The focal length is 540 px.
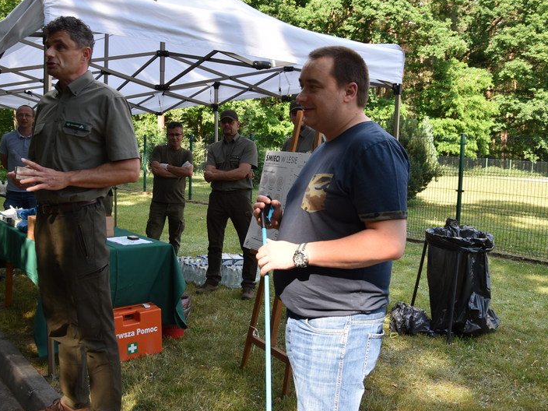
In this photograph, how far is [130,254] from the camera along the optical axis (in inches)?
176

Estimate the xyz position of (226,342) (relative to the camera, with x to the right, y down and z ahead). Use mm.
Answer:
(-430, 1245, 4846)

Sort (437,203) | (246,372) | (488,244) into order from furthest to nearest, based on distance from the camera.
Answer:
(437,203) → (488,244) → (246,372)

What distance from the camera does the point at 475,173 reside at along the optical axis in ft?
41.5

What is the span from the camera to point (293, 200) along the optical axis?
1.96 meters

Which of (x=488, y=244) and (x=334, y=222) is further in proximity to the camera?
(x=488, y=244)

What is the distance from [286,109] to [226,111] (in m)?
23.9

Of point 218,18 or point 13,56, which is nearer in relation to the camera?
point 218,18

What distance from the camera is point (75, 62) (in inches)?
109

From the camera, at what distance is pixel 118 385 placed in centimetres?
286

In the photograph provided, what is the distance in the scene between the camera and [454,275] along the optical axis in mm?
4995

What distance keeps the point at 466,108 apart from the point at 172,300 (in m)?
35.1

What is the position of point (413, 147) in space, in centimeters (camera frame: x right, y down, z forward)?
(419, -174, 1641)

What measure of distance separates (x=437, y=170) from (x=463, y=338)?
11634mm

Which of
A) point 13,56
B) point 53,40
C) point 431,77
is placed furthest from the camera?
point 431,77

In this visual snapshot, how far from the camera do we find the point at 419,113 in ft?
121

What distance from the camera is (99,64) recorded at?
7.37m

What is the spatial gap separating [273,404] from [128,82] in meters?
6.55

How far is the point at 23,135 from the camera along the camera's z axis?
6901 mm

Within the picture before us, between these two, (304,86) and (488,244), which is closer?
(304,86)

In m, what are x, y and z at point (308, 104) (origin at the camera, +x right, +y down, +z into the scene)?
(0.12, -0.34, 1.83)

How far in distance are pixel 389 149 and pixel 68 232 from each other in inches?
71.0

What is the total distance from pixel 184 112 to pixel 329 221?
31.2m
